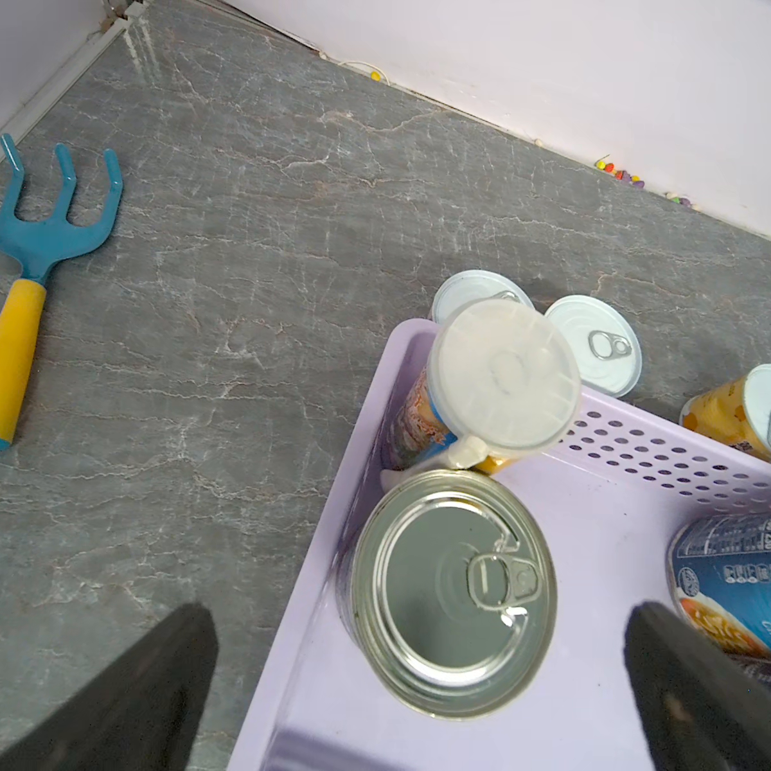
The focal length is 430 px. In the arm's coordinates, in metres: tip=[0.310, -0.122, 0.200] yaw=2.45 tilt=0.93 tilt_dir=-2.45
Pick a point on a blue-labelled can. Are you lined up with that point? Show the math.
Blue-labelled can: at (451, 587)
Going straight down, the gripper lands at: (368, 614)
Error right in the picture ≈ 0.031 m
Error up in the picture ≈ 0.008 m
Picture right, in the arm's axes = (cos(yaw), sin(yaw)) = (cos(2.45), sin(2.45)) = (-0.770, 0.638)
Picture up, in the arm's axes = (-sin(yaw), cos(yaw)) = (-0.638, -0.770)
Move = error right × picture right + error up × picture up = 0.031 × (-0.770, 0.638) + 0.008 × (-0.638, -0.770) = (-0.029, 0.014) m
New position = tip + move = (0.310, -0.122) + (-0.029, 0.014) = (0.281, -0.108) m
Distance to move = √((-0.029)² + 0.014²) = 0.032 m
Lined up (within 0.02 m)? 0.032 ≥ 0.02, so no
